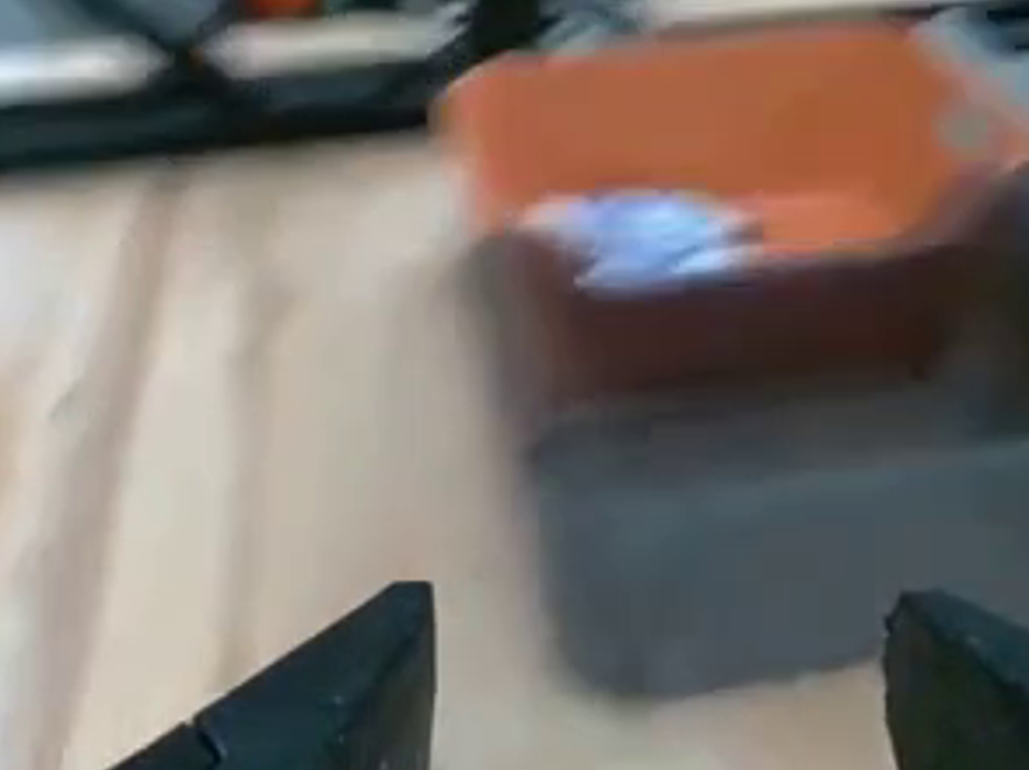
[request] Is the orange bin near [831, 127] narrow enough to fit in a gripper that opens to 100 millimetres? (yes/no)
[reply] no
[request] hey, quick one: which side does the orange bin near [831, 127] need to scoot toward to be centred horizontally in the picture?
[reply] left
